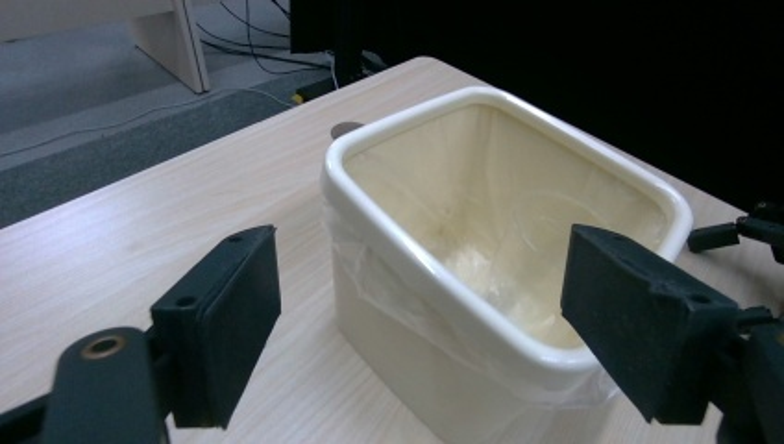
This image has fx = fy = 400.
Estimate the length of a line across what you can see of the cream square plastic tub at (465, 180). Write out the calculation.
True size ≈ 20.9 cm
Opposite edges: (403, 402), (552, 118)
Size in pixels = sqrt((552 - 403)^2 + (402 - 118)^2) = 321 px
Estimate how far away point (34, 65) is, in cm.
161.4
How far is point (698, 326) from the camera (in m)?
0.063
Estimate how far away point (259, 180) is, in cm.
40.1
